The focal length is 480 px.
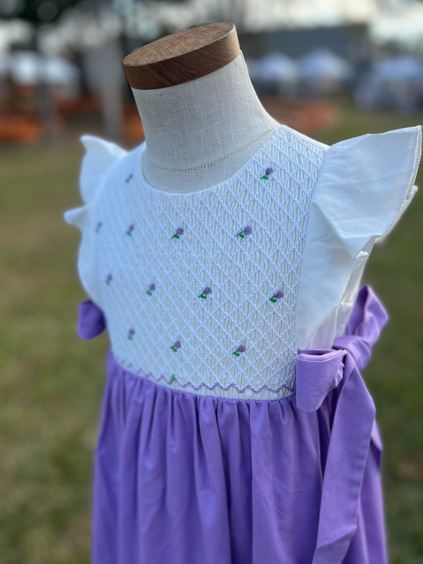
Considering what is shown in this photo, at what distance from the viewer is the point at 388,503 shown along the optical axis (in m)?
1.52

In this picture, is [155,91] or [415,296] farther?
[415,296]

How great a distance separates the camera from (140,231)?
677 mm

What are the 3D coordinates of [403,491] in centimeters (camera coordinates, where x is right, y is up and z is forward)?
(62, -68, 155)

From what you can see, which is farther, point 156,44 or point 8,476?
point 8,476

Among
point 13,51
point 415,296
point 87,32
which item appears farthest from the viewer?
point 87,32

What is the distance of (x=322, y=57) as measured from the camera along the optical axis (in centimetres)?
1432

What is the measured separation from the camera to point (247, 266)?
594 millimetres

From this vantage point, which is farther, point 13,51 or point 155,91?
point 13,51

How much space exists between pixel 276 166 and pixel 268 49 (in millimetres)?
17939

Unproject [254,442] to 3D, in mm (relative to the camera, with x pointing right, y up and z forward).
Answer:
(54, -203, 604)

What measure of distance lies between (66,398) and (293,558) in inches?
63.4

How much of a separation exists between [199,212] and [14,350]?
2.11 metres

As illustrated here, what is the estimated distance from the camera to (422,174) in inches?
208

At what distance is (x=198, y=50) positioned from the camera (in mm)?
563

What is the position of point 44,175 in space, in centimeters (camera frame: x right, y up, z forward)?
(-220, 140, 625)

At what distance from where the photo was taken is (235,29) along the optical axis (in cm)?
59

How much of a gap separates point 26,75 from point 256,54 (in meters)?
7.37

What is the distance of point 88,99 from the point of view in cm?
1122

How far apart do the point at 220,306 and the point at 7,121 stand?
940 centimetres

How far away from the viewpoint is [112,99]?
25.5 feet

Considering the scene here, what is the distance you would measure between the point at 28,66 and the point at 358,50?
13008 millimetres

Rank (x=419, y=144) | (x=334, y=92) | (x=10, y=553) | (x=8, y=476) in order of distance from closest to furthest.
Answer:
(x=419, y=144) → (x=10, y=553) → (x=8, y=476) → (x=334, y=92)
